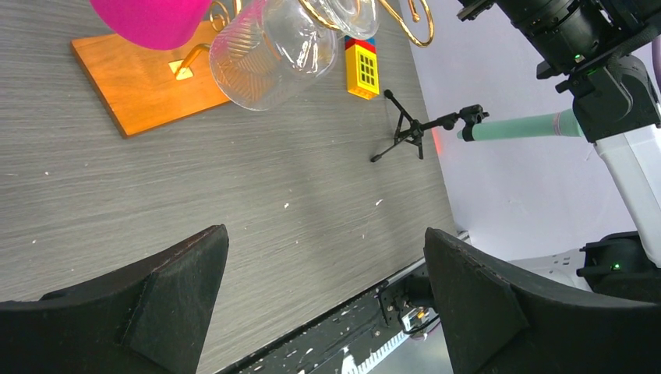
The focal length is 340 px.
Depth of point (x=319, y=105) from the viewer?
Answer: Roughly 64.3 centimetres.
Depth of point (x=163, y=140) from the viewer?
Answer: Roughly 44.4 centimetres.
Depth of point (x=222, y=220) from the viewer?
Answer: Roughly 47.9 centimetres.
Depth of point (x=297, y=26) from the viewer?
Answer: Roughly 20.4 centimetres.
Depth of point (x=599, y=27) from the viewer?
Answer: Roughly 31.3 centimetres.
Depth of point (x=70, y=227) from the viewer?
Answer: Roughly 36.4 centimetres.
